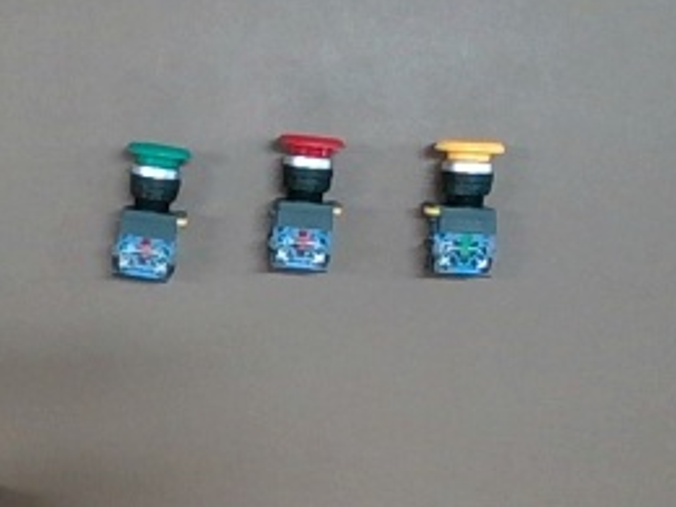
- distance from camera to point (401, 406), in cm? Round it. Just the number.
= 63
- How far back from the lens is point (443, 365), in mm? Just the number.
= 629
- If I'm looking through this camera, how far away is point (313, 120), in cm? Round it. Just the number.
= 61
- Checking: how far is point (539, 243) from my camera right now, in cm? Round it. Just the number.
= 63
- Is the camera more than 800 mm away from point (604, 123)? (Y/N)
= N
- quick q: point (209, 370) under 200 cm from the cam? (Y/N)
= Y
